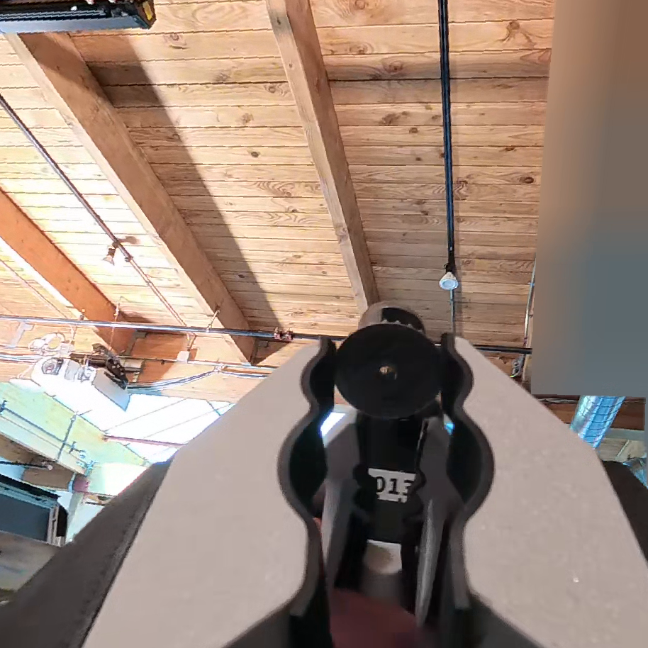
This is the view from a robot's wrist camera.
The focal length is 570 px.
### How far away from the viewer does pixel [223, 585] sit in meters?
0.07 m.

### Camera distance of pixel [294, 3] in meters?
2.54 m.

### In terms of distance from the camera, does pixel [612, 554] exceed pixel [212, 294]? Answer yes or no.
No.

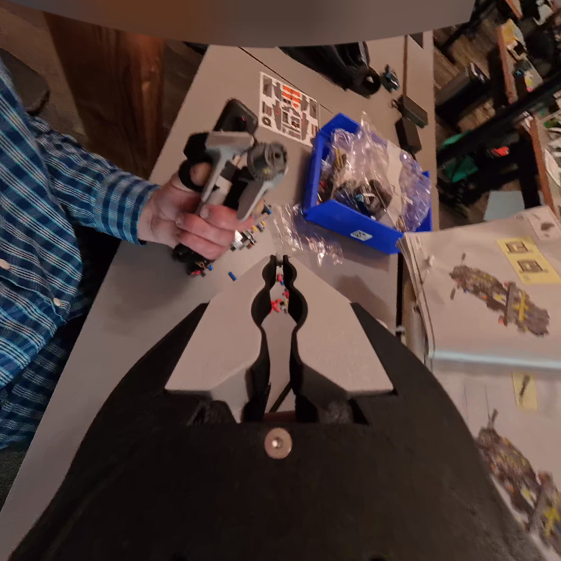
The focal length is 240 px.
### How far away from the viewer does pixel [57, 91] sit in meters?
1.00 m.

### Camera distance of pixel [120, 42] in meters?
0.47 m.

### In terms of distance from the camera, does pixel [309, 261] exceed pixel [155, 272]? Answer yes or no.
Yes.

